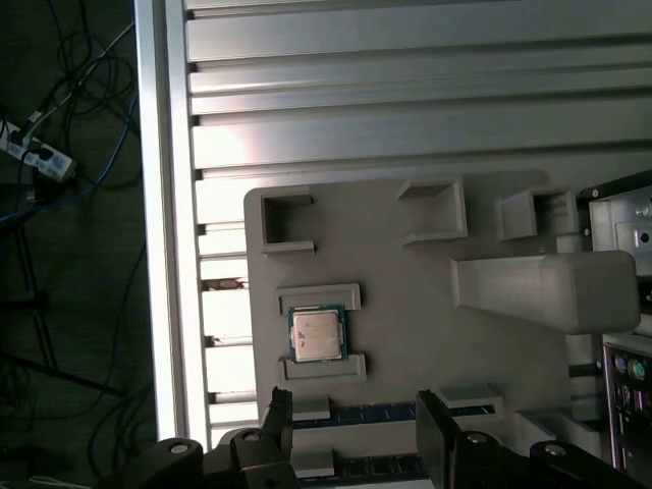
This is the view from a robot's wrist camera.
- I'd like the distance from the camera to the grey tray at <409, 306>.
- 278 millimeters.
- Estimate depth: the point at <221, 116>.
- 291 millimeters.
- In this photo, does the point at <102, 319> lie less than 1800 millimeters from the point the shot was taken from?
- Yes.
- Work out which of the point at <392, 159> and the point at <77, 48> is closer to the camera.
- The point at <392, 159>.
